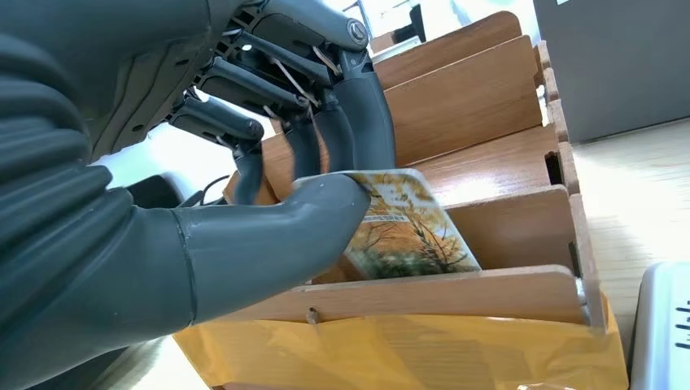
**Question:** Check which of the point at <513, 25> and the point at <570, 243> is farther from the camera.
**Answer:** The point at <513, 25>

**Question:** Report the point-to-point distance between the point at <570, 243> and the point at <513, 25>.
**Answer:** 15.6 cm

